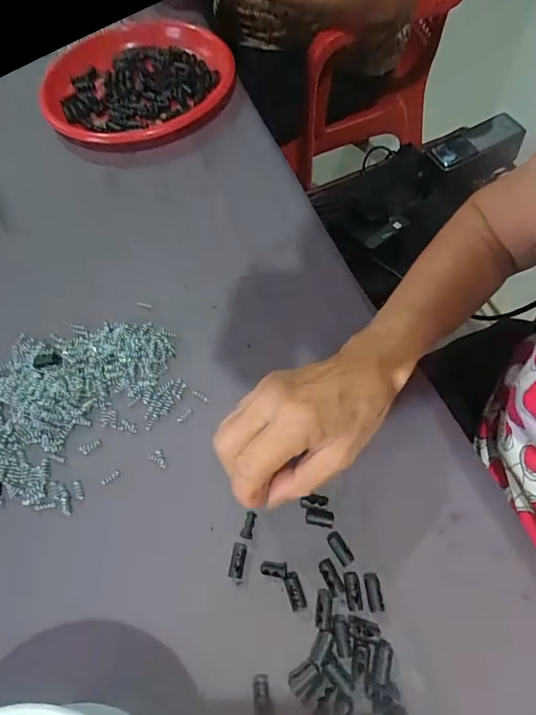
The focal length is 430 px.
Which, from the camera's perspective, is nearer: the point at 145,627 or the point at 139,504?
the point at 145,627

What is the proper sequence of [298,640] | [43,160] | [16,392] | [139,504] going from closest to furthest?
[298,640], [139,504], [16,392], [43,160]

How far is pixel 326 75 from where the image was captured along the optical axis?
0.606m

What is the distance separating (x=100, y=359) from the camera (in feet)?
1.163

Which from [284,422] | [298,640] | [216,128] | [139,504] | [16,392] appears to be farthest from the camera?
[216,128]

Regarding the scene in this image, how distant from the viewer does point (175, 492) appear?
0.305 m

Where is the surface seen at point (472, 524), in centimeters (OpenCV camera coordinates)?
(13.2, 10.8, 27.8)

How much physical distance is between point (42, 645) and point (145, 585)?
6.8 cm

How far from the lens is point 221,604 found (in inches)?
10.91

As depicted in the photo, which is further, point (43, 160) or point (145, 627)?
point (43, 160)

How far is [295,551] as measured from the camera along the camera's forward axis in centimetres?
28.6

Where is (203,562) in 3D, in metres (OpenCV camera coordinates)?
(-0.043, 0.137, 0.288)

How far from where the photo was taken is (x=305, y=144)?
2.390 feet

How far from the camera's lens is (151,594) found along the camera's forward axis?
11.06 inches

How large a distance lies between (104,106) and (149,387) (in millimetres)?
369

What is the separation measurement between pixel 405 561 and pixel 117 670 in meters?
0.190

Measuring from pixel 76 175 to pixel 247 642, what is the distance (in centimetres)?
48.3

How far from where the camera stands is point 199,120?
1.480 ft

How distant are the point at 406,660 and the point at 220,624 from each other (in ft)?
0.372

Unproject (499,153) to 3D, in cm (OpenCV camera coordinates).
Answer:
(33.0, -29.1, 61.3)

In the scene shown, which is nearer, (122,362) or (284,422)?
(284,422)

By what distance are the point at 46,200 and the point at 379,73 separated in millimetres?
564

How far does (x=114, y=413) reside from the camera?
1.106 ft
